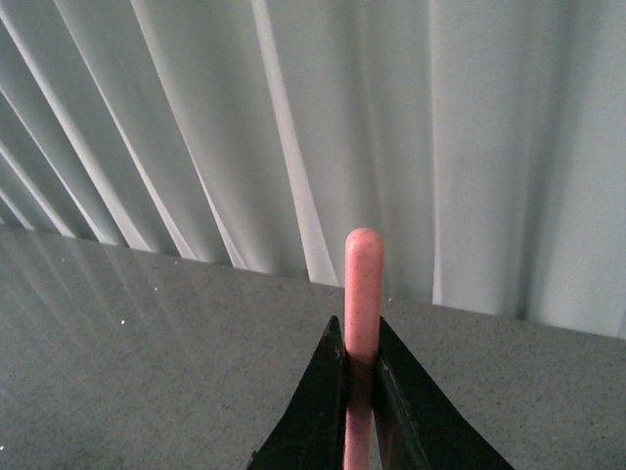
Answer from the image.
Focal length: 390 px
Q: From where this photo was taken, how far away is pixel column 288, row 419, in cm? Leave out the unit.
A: 6.5
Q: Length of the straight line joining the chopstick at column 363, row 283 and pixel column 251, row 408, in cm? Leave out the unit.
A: 41.9
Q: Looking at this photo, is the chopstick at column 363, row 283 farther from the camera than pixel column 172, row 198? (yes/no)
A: No
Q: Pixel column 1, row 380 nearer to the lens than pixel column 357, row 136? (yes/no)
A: No
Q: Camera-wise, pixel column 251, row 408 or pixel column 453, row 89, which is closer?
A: pixel column 453, row 89
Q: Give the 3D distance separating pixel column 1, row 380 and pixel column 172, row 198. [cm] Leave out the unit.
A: 37.6
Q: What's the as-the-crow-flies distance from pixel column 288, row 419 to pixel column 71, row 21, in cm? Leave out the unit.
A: 61.3
